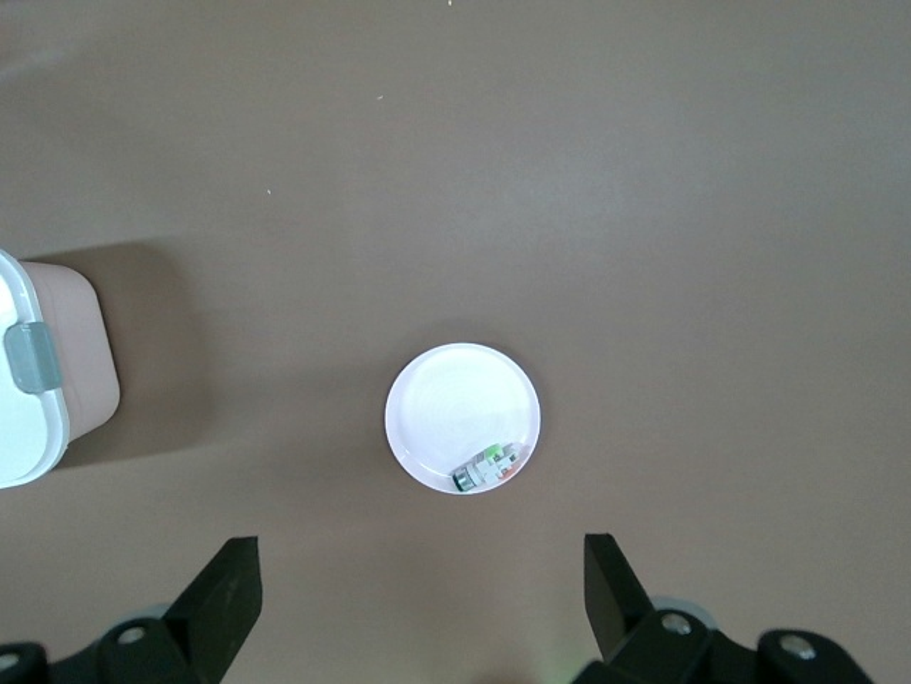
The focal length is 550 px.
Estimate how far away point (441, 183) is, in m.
0.639
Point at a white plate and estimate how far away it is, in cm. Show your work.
Pixel: (463, 398)
Endpoints: (388, 440), (534, 391)
Span in the image = sqrt((534 - 388)**2 + (440 - 391)**2) = 154 px
Physical span ~ 18.4 cm
Depth = focal length * physical span / span in the image = 550 * 18.4 / 154 = 65.7 cm
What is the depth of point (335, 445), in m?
0.678
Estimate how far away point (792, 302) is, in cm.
65.2
